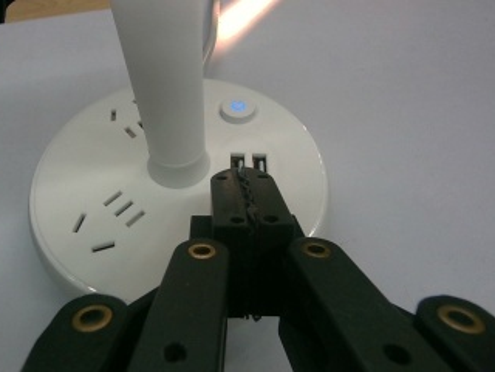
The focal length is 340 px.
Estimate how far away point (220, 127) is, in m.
0.145
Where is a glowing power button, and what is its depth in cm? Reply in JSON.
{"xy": [237, 110], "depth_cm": 14.8}
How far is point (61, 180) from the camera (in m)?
0.131
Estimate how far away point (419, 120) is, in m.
0.189
